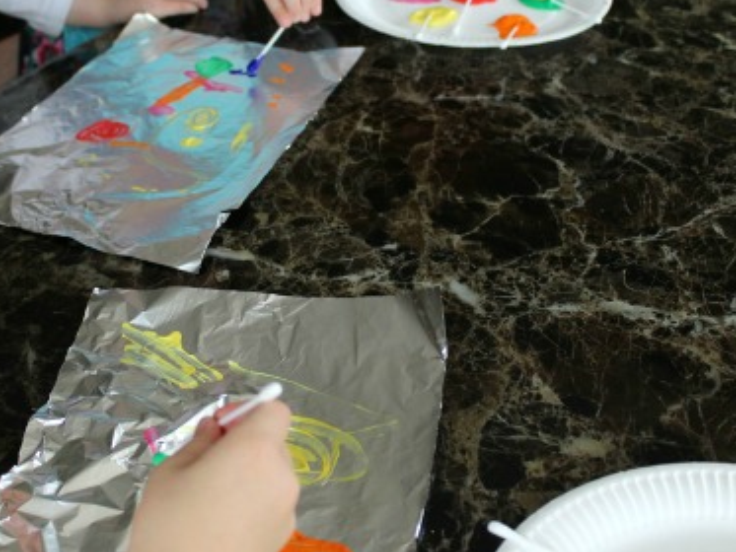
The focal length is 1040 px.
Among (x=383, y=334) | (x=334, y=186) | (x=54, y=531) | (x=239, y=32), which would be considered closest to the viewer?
(x=54, y=531)

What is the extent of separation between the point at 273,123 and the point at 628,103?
0.96ft

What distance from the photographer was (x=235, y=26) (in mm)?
980

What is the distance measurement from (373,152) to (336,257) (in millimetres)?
136

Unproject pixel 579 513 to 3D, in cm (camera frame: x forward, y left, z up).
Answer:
(52, -10, -12)

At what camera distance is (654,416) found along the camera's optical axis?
1.97 feet

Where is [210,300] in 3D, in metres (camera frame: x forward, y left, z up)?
(0.66, 0.10, -0.02)

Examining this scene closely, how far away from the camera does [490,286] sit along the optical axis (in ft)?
2.26

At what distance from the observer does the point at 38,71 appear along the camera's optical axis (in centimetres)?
90

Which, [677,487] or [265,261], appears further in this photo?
[265,261]

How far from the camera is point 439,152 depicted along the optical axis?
2.68 ft

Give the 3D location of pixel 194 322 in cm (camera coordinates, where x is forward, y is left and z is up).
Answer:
(65, 11, -3)

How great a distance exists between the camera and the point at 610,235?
733 mm

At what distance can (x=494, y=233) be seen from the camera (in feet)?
2.41

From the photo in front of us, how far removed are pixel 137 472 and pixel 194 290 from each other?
0.15m

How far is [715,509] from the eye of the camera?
537mm

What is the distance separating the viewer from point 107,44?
946 millimetres

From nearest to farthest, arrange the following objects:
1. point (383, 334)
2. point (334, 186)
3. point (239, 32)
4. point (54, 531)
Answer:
point (54, 531) < point (383, 334) < point (334, 186) < point (239, 32)

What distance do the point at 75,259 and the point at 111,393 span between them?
144 millimetres

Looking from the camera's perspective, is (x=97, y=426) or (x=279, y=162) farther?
(x=279, y=162)

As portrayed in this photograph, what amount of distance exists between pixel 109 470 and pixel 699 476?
305 millimetres

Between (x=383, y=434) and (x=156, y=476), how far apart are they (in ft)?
0.58
